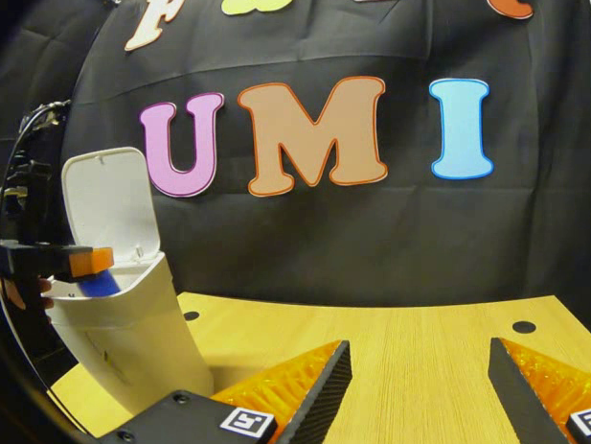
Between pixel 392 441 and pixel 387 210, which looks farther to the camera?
pixel 387 210

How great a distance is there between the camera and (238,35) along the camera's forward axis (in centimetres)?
73.8

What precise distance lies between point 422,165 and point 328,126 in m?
0.24

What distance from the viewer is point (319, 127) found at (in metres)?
0.69

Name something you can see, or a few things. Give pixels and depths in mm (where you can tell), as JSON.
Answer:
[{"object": "bin", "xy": [124, 338]}, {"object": "wooden desktop", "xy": [422, 357], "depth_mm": 461}]

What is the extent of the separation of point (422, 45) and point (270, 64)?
1.229 feet

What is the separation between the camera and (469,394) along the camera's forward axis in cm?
33.8

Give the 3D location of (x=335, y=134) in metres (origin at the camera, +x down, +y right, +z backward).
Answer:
(-0.221, 0.081, -0.684)

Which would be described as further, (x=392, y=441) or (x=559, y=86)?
(x=559, y=86)

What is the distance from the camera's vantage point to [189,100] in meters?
0.79

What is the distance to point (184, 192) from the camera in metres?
0.82

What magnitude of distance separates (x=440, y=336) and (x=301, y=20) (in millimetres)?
908

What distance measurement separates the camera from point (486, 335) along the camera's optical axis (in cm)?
47.2

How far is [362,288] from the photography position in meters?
0.73

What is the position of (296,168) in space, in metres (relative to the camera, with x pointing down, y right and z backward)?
(-0.138, -0.001, -0.722)

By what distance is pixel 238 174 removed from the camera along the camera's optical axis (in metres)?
0.77

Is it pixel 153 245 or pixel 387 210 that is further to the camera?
pixel 387 210

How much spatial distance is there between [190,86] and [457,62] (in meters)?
0.70
